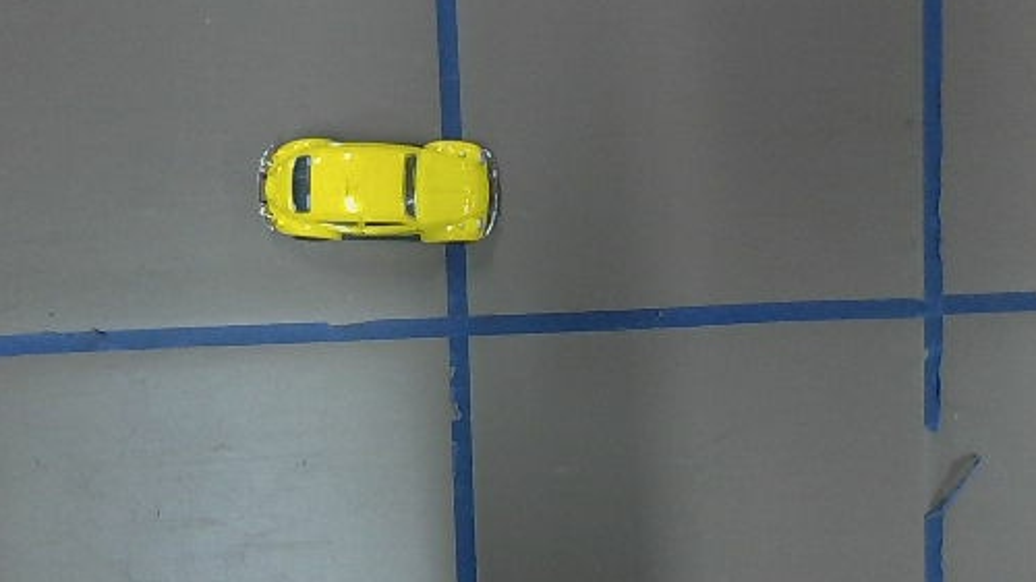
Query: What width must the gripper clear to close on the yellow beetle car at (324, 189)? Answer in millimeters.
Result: I'd estimate 43 millimeters.
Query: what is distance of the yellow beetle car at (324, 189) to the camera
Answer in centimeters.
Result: 44.0 centimeters or so.
